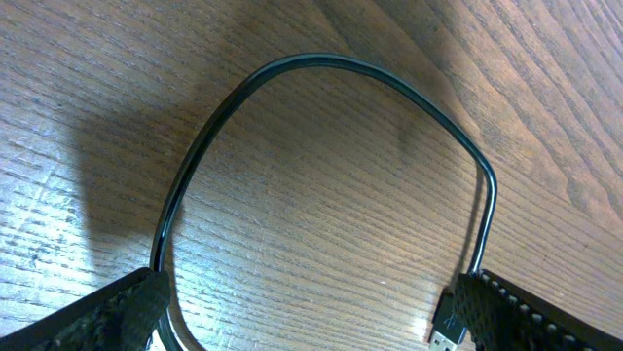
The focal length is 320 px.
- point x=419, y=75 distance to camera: 13.5 centimetres
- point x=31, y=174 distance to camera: 9.4 centimetres
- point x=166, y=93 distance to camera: 10.3 centimetres
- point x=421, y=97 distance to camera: 13.7 centimetres
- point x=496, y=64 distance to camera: 14.9 centimetres
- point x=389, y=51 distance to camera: 12.8 centimetres
